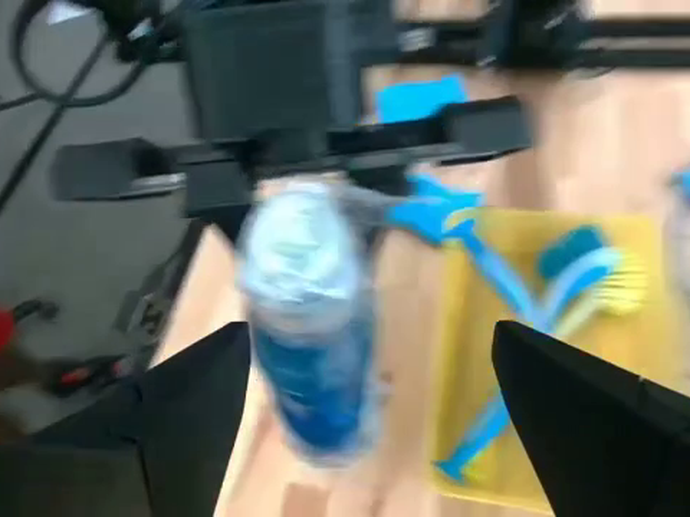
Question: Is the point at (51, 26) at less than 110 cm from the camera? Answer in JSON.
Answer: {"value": false}

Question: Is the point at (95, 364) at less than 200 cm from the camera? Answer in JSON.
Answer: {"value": true}

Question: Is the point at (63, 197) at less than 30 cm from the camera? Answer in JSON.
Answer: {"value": true}

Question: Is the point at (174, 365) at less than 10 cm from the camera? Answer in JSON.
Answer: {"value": true}

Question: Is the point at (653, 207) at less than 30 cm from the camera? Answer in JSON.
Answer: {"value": false}

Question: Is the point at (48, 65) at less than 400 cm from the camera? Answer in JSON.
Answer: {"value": true}

